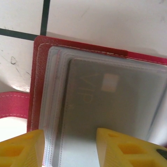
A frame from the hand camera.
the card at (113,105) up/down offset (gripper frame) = Up 1 inch.
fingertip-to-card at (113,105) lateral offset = Right 1 inch.
